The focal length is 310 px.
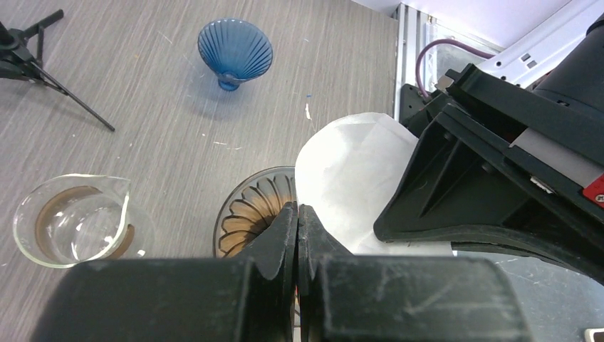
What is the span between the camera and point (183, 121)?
42.4 cm

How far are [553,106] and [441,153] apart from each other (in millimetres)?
62

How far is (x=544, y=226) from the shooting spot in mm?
111

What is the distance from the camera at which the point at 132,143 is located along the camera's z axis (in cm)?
39.3

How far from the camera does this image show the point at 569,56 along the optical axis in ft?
0.376

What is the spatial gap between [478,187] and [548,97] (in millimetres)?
44

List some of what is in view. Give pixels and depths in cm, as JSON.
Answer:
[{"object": "dripper", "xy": [249, 214], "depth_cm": 22.5}, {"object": "coffee filter", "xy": [349, 167], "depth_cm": 17.1}]

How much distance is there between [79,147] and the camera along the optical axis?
37.2 cm

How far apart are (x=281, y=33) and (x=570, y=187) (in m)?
0.513

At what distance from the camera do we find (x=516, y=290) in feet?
1.643

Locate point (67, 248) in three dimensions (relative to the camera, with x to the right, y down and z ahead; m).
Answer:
(-0.258, 0.083, 0.335)

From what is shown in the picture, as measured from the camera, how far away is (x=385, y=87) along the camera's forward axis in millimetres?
562

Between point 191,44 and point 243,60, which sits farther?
point 191,44

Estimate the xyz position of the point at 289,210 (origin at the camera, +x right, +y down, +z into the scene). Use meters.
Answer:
(-0.005, 0.016, 0.130)

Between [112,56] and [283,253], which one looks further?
[112,56]

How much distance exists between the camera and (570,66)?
111 mm

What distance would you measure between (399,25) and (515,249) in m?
0.610
